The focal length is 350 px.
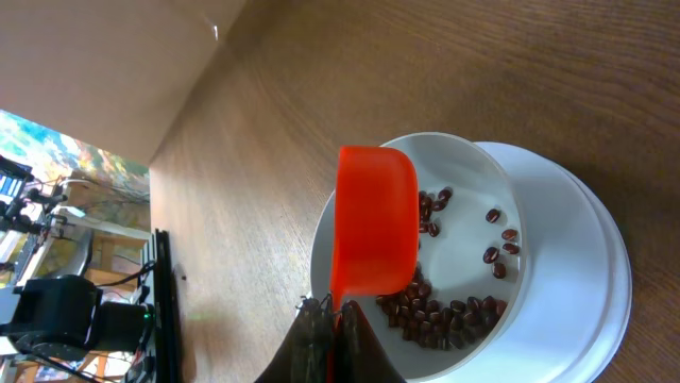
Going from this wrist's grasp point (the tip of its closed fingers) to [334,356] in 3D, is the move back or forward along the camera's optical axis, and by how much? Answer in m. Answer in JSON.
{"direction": "back", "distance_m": 0.020}

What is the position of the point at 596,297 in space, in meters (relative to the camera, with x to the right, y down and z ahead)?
(0.110, 0.045, 0.145)

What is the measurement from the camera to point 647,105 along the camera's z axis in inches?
7.40

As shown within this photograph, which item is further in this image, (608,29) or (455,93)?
(455,93)

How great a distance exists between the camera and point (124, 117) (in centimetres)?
84.2

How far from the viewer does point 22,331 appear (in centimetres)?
37.4

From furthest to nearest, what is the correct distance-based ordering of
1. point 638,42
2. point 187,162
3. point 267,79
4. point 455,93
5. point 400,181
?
point 187,162
point 267,79
point 455,93
point 638,42
point 400,181

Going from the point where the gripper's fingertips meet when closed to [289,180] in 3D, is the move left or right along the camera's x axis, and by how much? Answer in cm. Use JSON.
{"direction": "left", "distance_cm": 5.6}

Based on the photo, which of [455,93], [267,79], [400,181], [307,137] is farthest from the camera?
[267,79]

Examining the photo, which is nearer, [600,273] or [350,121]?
[600,273]

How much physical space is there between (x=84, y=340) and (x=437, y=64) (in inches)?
19.66

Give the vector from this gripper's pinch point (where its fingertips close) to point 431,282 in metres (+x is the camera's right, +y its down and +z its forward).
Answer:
(0.054, 0.017, 0.099)

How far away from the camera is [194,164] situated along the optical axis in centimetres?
66.6

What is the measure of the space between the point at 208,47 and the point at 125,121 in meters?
0.277

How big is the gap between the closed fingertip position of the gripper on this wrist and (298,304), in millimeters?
247

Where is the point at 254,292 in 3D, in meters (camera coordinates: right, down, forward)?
(-0.092, 0.112, 0.384)

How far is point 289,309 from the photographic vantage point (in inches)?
13.15

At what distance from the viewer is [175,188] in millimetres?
697

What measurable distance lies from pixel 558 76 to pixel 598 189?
85mm

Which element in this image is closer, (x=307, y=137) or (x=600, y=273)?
(x=600, y=273)

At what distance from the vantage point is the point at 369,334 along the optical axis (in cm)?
7.2

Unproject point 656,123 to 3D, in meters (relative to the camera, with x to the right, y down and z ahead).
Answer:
(0.171, -0.036, 0.183)

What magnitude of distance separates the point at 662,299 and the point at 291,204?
31.0 centimetres

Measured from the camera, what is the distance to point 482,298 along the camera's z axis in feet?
0.559

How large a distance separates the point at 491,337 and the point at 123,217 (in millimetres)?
2621

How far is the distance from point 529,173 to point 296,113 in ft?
1.083

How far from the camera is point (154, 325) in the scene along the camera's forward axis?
18.59 inches
